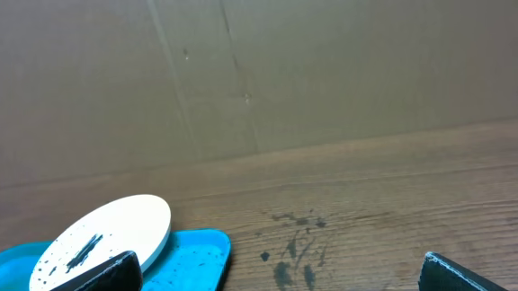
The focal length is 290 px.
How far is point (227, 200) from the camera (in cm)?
50.0
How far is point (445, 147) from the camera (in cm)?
50.2
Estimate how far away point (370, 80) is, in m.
0.541
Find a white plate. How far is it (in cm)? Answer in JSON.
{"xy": [126, 225], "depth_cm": 45.4}
